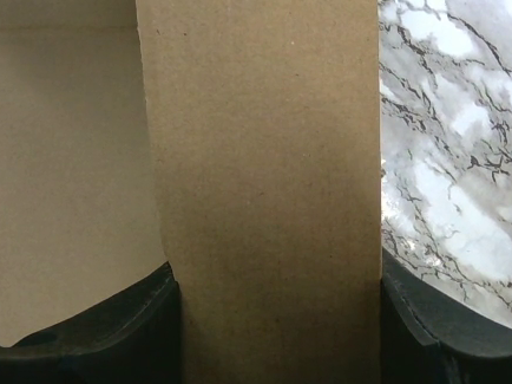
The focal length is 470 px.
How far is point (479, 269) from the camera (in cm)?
21.1
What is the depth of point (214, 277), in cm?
10.4
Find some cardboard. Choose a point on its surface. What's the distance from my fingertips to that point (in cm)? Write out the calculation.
Where the fingertips would meet: at (285, 250), depth ≈ 14.9 cm
Cardboard: at (257, 18), depth ≈ 9.4 cm
Ahead = object depth − fingertip depth = 9.4 − 14.9 = -5.5 cm
Right of the fingertips ≈ -0.3 cm
Down from the fingertips ≈ -5.4 cm
Distance = √(ahead² + right² + down²) = √((-5.5)² + (-0.3)² + (-5.4)²) = 7.7 cm
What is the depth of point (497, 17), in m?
0.193
